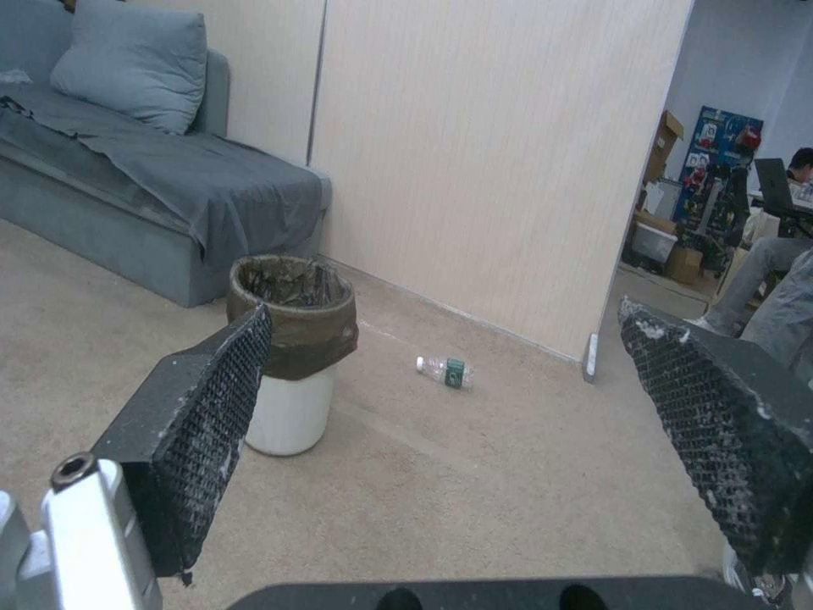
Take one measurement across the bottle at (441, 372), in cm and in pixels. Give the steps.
Physical size ≈ 16.6 cm
Edges: (418, 371), (473, 374)
Size in the image = √((473 − 418)² + (374 − 371)²) = 55 px
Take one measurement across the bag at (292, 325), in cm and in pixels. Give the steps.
Physical size ≈ 25.5 cm
Edges: (292, 257), (292, 379)
Size in the image = 379 − 257 = 122 px
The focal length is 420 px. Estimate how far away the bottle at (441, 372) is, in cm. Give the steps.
Depth = focal length × physical size / size in the image = 420 × 16.6 / 55 = 126.8 cm
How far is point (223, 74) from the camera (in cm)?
187.8
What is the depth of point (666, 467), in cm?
121.4
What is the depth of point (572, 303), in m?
1.667
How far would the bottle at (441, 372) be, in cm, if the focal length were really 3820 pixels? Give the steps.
Depth = focal length × physical size / size in the image = 3820 × 16.6 / 55 = 1152.9 cm
